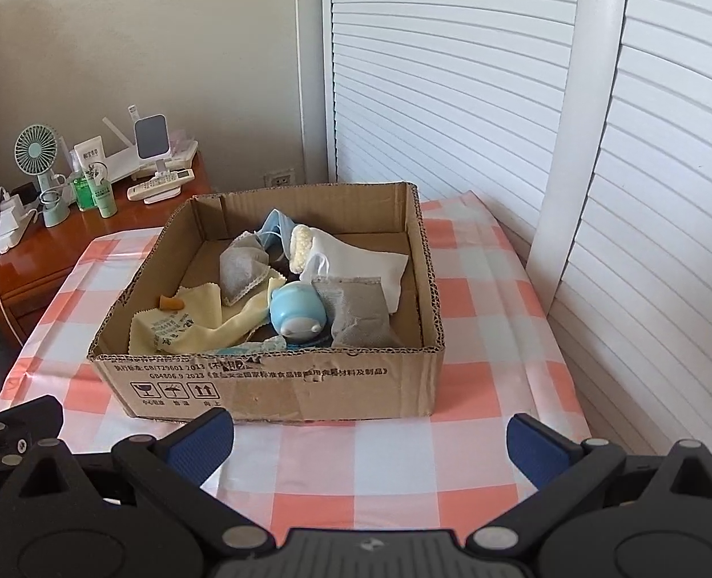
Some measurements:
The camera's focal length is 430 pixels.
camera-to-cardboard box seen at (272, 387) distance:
27.2 centimeters
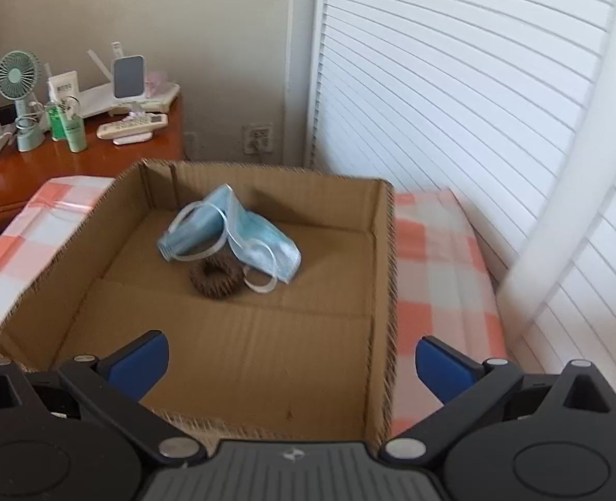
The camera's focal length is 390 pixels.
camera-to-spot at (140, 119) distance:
64.7 centimeters
